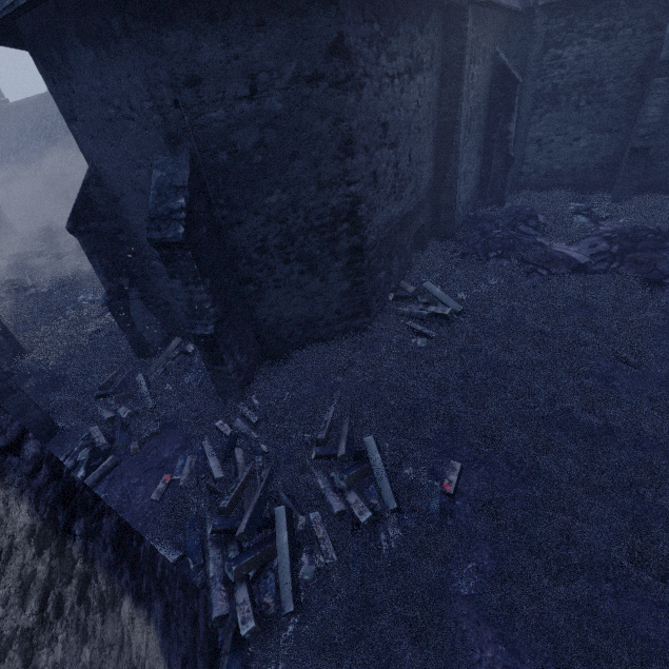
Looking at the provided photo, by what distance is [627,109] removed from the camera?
1286cm

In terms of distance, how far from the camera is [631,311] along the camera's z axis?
8.01 meters

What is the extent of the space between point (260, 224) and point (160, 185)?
1.85 metres

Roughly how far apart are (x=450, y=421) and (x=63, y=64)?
31.1 ft

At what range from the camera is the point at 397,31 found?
7.21m

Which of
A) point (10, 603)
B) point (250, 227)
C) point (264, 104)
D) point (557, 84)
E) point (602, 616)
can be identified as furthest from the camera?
point (557, 84)

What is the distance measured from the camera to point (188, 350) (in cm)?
917

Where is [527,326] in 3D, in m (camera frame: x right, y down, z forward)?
(4.87, -0.22, 8.49)

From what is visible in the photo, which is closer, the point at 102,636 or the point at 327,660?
the point at 102,636

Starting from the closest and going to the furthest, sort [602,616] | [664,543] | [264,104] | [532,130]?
[602,616] < [664,543] < [264,104] < [532,130]

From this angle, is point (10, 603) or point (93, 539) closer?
point (10, 603)

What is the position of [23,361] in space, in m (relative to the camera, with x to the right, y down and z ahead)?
(-9.48, 0.83, 10.31)

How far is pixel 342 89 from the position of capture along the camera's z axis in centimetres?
604

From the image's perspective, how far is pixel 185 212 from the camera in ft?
18.9

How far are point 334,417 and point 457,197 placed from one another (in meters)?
9.43

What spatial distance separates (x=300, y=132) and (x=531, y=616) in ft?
26.1

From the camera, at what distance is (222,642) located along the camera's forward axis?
452 centimetres

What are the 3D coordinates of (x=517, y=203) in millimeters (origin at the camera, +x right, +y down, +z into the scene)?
(8099, -5772, 14844)

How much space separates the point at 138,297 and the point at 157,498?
5.00 m

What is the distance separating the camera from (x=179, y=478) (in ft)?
21.5

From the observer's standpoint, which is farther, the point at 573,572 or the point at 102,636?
the point at 573,572

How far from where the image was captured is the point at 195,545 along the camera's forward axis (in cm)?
543

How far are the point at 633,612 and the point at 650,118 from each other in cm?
1565
